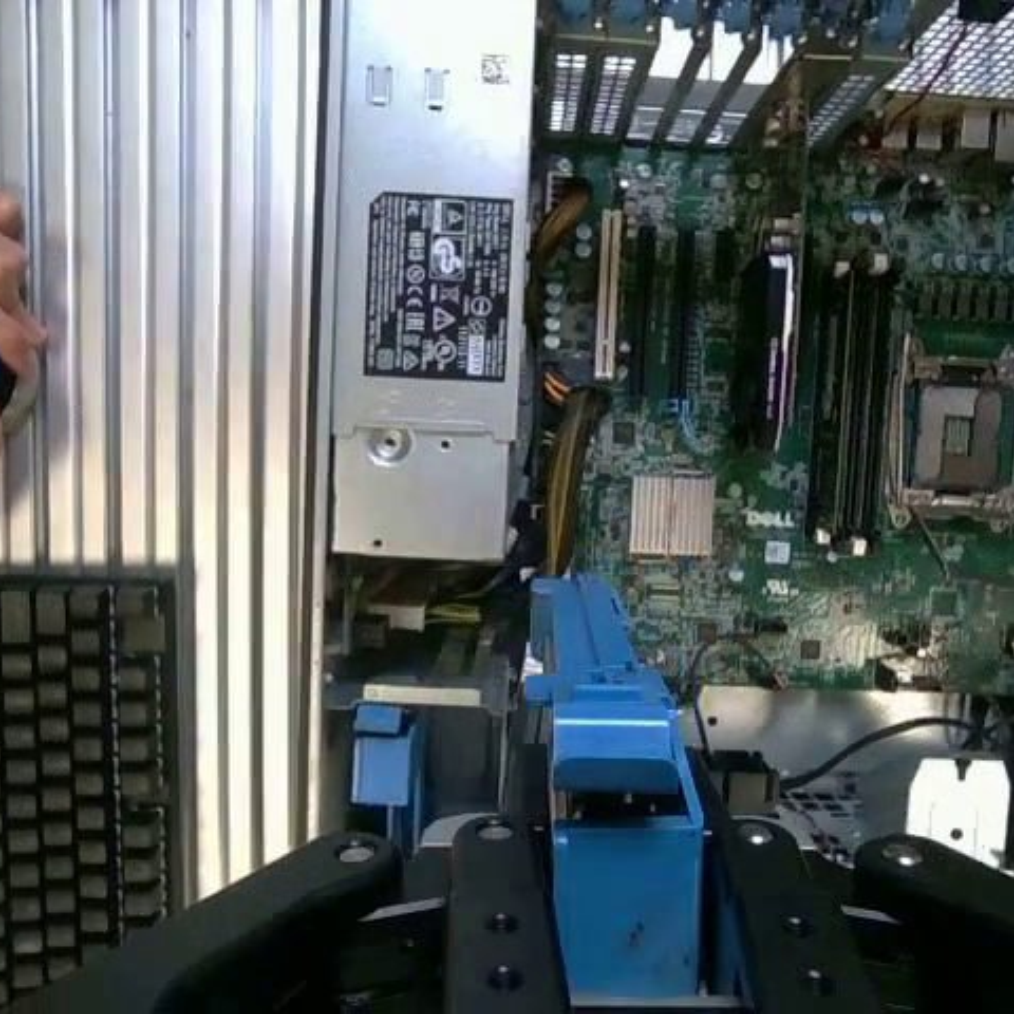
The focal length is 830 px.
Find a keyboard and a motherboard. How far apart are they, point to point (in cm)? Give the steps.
Keyboard: pixel (51, 670), depth ≈ 43.7 cm
Motherboard: pixel (854, 353), depth ≈ 43.6 cm
Difference in the image plane ≈ 45.6 cm
Depth difference = 43.7 - 43.6 = 0.1 cm
Distance = √(difference in the image plane² + depth difference²) = √(45.6² + 0.1²) = 45.6 cm
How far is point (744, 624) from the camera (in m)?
0.460
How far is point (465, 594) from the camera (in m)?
0.394
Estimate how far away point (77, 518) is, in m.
0.467
